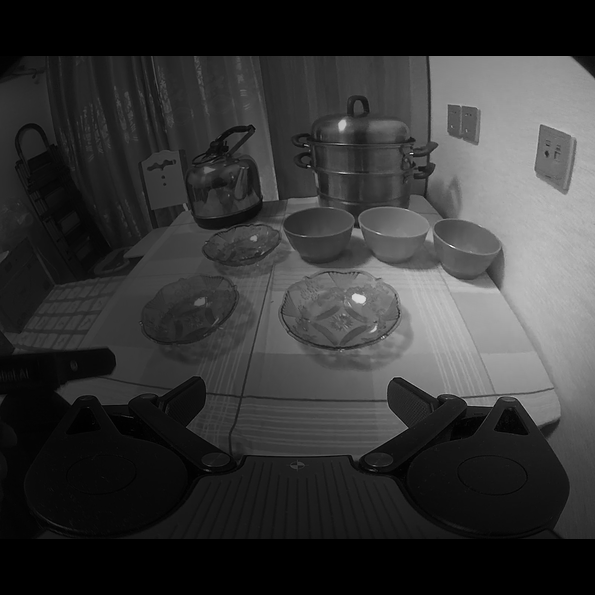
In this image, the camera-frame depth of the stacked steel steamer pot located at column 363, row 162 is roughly 0.549 metres.
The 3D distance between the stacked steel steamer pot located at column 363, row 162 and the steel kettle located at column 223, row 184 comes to 0.367 metres.
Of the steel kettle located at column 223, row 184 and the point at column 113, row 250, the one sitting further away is the point at column 113, row 250.
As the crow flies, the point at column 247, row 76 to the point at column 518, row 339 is 1.728 metres.
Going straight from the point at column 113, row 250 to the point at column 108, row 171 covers 0.742 metres.
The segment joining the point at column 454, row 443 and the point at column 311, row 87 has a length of 0.885 metres.
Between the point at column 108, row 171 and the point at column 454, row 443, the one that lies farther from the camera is the point at column 108, row 171.
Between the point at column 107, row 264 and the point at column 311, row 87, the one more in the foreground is the point at column 311, row 87.
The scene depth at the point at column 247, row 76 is 1.151 metres.
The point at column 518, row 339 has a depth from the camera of 0.346 metres.
